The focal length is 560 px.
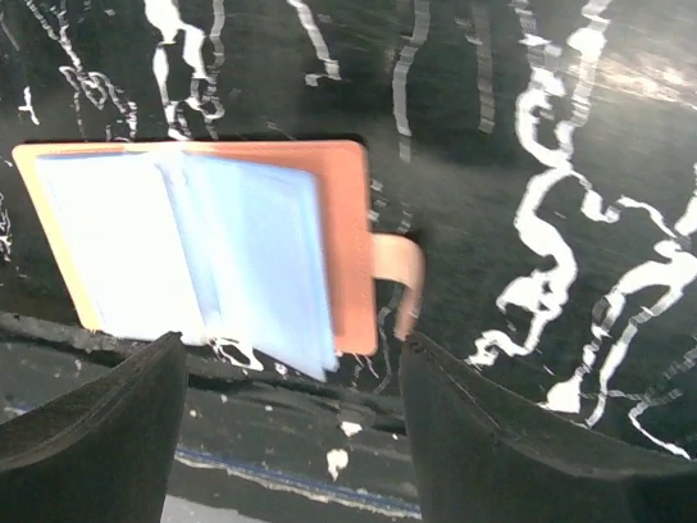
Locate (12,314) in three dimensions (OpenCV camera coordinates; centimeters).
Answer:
(-20.4, 3.2, 31.7)

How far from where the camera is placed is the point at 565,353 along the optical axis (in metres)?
0.245

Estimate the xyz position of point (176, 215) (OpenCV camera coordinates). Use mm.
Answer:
(-73, -19, 230)

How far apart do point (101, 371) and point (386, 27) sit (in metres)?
0.260

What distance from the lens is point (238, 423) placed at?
0.327m

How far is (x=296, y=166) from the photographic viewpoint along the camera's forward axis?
212 millimetres

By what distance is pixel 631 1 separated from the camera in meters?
0.168

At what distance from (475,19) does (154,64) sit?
0.382 feet

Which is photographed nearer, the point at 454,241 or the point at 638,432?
the point at 454,241

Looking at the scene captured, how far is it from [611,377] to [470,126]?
0.426 feet

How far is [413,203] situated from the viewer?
21.8 cm

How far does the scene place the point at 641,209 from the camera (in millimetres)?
203

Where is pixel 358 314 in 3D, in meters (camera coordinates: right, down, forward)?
(0.004, 0.024, 0.249)

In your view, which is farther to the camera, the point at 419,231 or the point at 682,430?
the point at 682,430

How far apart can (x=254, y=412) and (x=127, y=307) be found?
9.9 centimetres

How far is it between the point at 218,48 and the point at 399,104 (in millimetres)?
68

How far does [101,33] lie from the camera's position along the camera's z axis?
0.664ft

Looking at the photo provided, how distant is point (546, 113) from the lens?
0.624 ft

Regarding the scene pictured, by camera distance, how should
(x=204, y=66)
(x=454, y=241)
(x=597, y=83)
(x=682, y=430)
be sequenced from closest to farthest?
1. (x=597, y=83)
2. (x=204, y=66)
3. (x=454, y=241)
4. (x=682, y=430)

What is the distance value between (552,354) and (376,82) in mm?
138

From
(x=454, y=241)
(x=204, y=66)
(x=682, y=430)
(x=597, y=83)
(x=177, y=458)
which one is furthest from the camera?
(x=177, y=458)

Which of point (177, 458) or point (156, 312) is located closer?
point (156, 312)

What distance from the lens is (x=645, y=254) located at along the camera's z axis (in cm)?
21.2
